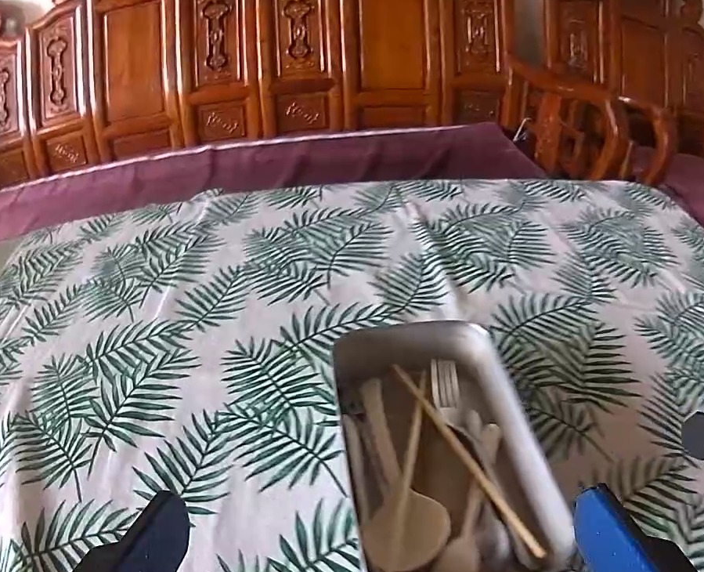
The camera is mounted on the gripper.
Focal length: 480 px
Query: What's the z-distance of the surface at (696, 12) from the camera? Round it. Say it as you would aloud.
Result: One hundred twelve centimetres
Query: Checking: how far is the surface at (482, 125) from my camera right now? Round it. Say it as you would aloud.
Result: One hundred twenty-six centimetres
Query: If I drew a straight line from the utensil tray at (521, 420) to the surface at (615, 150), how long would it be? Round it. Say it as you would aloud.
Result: Seventy centimetres
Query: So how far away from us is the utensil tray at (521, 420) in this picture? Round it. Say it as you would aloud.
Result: Thirty centimetres
